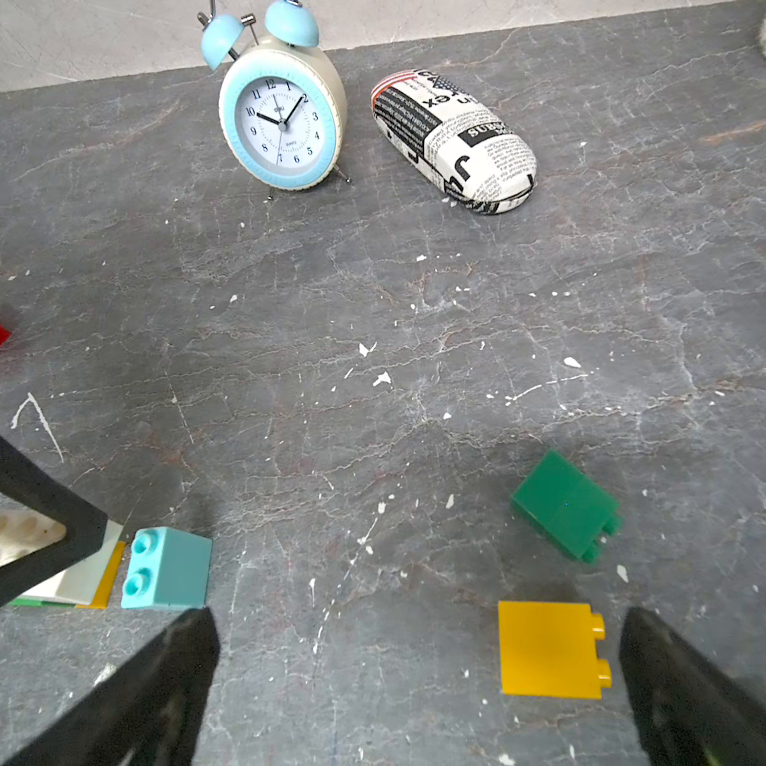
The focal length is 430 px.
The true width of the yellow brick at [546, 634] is 3.8 centimeters.
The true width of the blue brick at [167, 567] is 3.7 centimeters.
